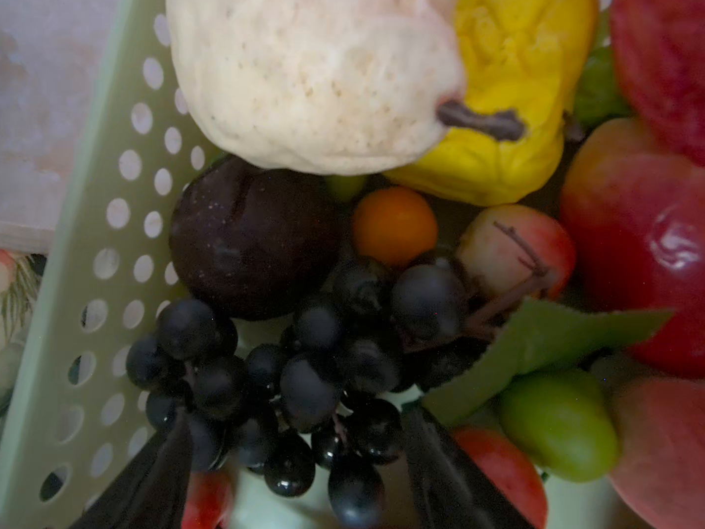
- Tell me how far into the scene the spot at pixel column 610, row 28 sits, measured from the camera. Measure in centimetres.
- Roughly 8.5 cm
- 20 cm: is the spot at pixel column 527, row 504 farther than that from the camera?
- No
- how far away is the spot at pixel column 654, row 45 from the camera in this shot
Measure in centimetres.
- Roughly 7.7 cm
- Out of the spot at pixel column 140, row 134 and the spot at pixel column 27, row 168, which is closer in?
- The spot at pixel column 140, row 134
